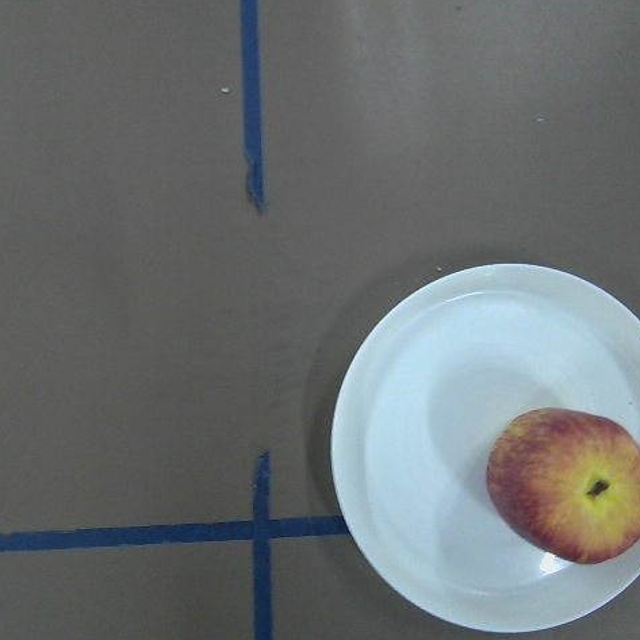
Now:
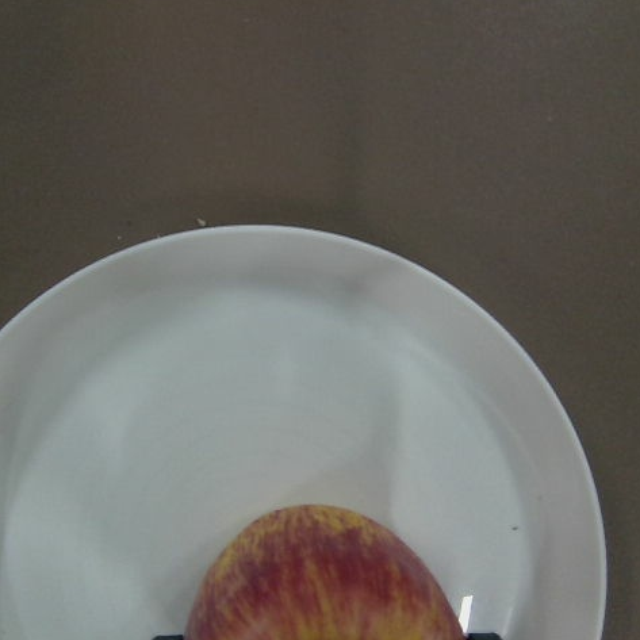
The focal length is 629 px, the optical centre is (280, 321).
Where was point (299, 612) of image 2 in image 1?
[556, 440]
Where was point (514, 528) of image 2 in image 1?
[631, 404]
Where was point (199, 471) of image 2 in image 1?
[463, 400]
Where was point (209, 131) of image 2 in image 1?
[433, 222]
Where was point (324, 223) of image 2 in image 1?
[501, 261]
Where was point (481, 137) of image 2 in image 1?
[573, 203]
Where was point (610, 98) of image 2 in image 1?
[636, 172]
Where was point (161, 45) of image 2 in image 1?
[400, 181]
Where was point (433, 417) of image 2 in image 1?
[578, 353]
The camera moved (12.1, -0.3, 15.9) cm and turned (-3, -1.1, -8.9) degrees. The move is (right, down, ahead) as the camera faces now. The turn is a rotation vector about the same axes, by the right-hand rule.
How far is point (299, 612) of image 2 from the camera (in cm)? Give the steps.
In image 1: (556, 440)
Lens distortion: small
Without the rotation = (556, 440) rotated by (3, 1.1, 8.9) degrees = (548, 449)
Parallax in x = 548 − 299 = 249 px
Pixels from centre = 548 − 280 = 268 px
Depth = (focal length × move right − pixels from centre × move ahead) ÷ parallax = (629 × 12.1 − 268 × 15.9) ÷ 249 = (7610.9 − 4261.2) ÷ 249 = 3349.7 ÷ 249 = 13.5 cm
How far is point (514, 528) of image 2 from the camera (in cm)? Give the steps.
In image 1: (631, 404)
Lens distortion: small
Without the rotation = (631, 404) rotated by (3, 1.1, 8.9) degrees = (629, 426)
Parallax in x = 629 − 514 = 115 px
Pixels from centre = 629 − 280 = 349 px
Depth = (focal length × move right − pixels from centre × move ahead) ÷ parallax = (629 × 12.1 − 349 × 15.9) ÷ 115 = (7610.9 − 5549.1) ÷ 115 = 2061.8 ÷ 115 = 17.9 cm
